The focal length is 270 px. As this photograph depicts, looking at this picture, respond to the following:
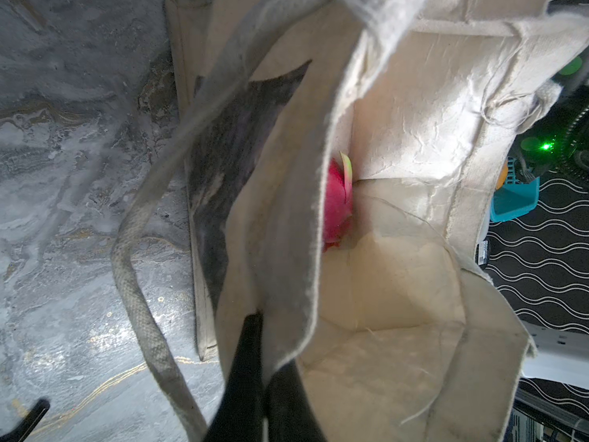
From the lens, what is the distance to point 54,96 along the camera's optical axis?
0.199 m

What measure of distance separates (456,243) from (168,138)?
1.031ft

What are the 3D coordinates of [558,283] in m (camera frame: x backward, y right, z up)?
(-0.613, 0.545, -0.120)

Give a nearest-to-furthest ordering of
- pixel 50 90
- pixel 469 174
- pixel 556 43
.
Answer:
pixel 556 43 → pixel 50 90 → pixel 469 174

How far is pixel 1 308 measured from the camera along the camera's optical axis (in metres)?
0.194

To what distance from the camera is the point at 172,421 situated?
290 mm

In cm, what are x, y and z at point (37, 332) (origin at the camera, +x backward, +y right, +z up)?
(-20.9, -21.8, -8.8)

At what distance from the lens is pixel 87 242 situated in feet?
0.738

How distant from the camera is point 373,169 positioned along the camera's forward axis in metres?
0.300

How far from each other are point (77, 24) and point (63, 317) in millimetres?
237

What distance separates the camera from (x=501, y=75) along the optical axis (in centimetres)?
19.6

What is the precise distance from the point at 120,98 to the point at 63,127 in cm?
5.2

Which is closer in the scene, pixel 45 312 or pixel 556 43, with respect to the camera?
pixel 556 43

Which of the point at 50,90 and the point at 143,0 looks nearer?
the point at 50,90

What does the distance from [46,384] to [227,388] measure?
0.876 feet

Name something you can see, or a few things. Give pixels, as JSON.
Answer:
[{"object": "dragon fruit", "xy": [336, 207]}]

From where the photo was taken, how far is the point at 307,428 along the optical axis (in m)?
0.055

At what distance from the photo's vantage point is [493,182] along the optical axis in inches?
10.80
